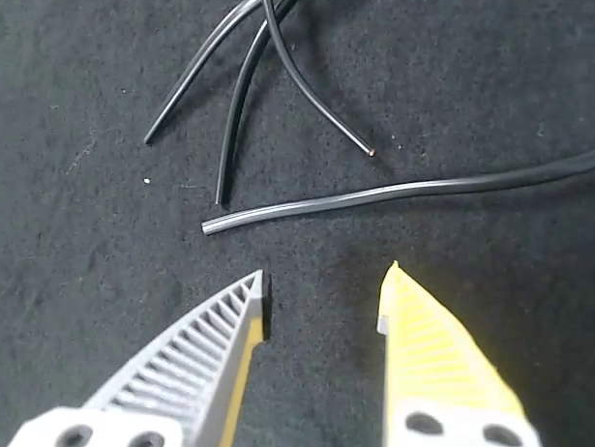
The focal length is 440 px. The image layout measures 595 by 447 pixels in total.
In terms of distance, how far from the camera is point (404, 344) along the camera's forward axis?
0.314 feet

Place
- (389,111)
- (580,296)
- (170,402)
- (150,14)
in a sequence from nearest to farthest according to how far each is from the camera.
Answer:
(170,402) < (580,296) < (389,111) < (150,14)

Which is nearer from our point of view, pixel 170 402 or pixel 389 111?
pixel 170 402

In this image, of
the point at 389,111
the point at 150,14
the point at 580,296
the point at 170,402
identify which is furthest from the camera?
the point at 150,14

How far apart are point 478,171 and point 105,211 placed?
0.141 metres

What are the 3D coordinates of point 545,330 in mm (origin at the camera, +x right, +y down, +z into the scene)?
(68, 29, 123)

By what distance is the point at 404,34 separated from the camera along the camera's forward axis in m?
0.146

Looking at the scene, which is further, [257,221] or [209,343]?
[257,221]

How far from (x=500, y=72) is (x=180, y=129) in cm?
11.4

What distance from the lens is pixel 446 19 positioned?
0.142 meters

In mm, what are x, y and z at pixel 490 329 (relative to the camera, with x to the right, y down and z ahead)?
(55, 30, 128)

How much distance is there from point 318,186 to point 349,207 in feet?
0.043

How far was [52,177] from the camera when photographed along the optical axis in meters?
0.191

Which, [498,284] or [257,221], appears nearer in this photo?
[498,284]

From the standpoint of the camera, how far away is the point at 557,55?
0.130m

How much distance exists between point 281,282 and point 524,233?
76 millimetres

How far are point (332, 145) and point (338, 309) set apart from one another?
55 millimetres

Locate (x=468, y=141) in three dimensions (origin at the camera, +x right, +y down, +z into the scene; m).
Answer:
(0.052, -0.025, 0.135)

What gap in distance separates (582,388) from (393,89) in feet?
0.334

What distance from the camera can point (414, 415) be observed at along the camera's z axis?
0.076 m

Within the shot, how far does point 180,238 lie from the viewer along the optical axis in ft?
0.545

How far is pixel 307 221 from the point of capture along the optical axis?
0.491ft

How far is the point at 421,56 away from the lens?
0.469 ft
